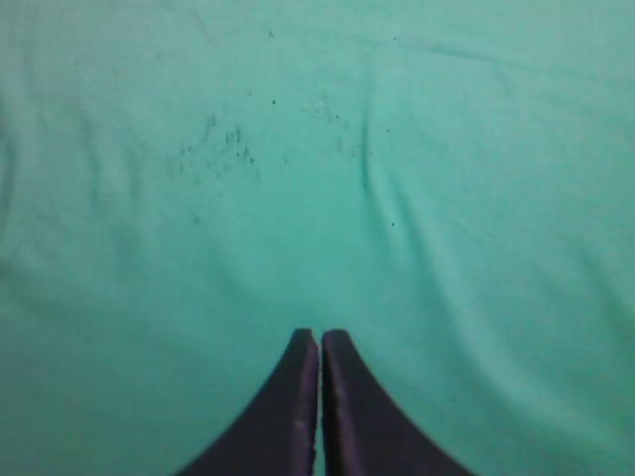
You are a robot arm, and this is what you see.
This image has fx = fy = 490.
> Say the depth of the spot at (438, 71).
32.0 cm from the camera.
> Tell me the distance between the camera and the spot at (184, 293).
Somewhere near 28.4 cm.
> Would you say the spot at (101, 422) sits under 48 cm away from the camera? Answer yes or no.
yes
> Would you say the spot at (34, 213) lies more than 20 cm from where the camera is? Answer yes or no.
yes
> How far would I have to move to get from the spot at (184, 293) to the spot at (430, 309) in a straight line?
It's about 14.1 cm.
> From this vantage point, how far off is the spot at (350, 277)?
Approximately 28.0 cm.
